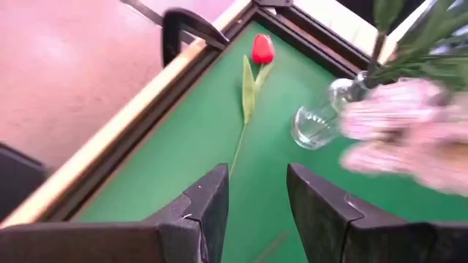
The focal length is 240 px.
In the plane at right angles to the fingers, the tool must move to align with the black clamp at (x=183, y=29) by 8.9 centimetres left and 8.1 centimetres up.
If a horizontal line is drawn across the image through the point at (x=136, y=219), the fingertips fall above it.
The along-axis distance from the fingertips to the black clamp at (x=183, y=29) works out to 27.8 centimetres.
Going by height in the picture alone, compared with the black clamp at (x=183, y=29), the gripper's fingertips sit lower.
